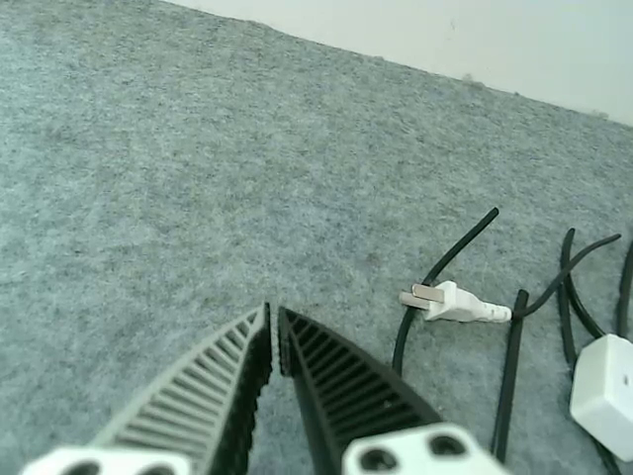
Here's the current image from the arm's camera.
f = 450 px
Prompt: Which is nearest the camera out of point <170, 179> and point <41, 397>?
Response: Point <41, 397>.

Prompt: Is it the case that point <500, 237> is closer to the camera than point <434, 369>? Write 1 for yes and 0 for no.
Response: 0

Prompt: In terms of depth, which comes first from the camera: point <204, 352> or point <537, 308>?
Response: Point <204, 352>.

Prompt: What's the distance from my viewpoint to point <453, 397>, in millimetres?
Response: 197 millimeters.

